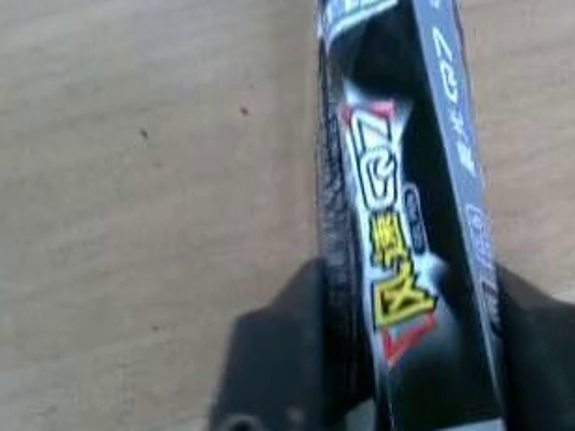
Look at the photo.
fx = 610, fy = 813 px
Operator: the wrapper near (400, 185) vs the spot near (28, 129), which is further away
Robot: the spot near (28, 129)
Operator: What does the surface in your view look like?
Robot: Light brown wood grain
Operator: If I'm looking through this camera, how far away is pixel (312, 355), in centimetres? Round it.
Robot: 10 cm
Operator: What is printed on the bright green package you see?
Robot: The package is mostly black, not green; it has Q7 and Chinese characters on it.
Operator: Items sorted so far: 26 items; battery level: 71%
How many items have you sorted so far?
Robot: 26 items
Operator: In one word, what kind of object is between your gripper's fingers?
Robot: Package
